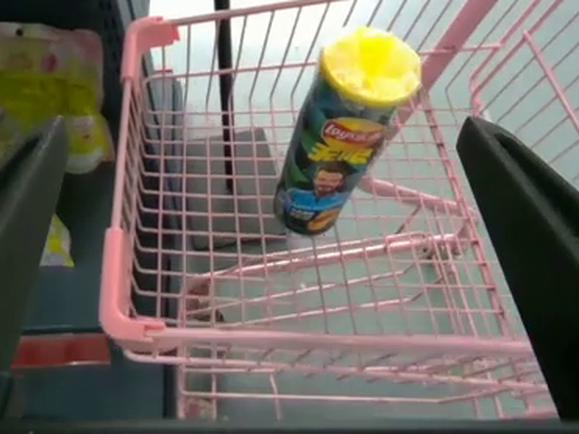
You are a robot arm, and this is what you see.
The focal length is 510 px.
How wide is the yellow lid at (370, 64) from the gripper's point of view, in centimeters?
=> 6.3 centimeters
